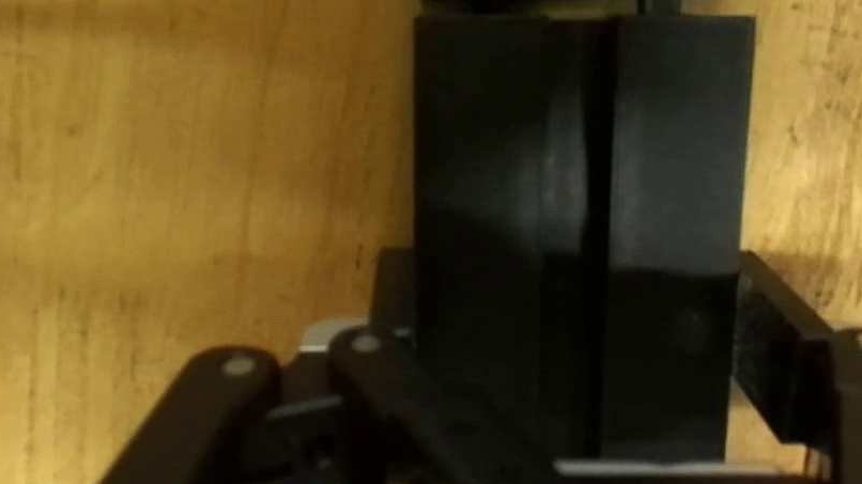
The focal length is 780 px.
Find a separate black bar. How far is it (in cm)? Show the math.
Location: (683, 58)
Opposite edges: (609, 233), (736, 241)
Apparent span = √((736 − 609)² + (241 − 233)²) = 127 px
True span ≈ 2.3 cm
Distance = focal length × true span ÷ apparent span = 780 × 2.3 ÷ 127 = 14.1 cm
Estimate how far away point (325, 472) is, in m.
0.12
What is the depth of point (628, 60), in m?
0.14
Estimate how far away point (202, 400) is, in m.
0.10
